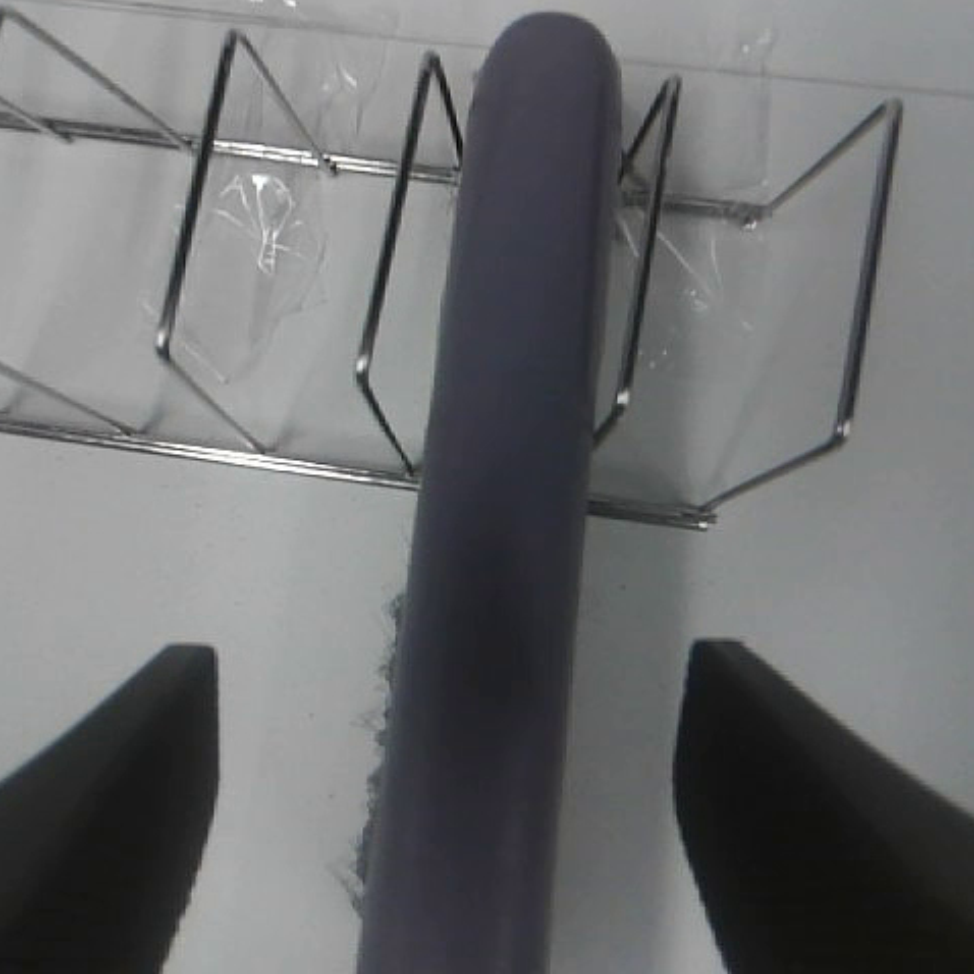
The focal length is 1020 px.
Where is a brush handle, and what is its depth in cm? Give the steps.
Pixel: (461, 856)
Edges: (422, 490), (585, 506)
Span in the image = sqrt((585 - 422)**2 + (506 - 490)**2) = 164 px
True span ~ 2.7 cm
Distance from the camera = focal length * true span / span in the image = 1020 * 2.7 / 164 = 16.8 cm
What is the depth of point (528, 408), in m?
0.167
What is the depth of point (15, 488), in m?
0.269
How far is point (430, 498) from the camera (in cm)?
16.9
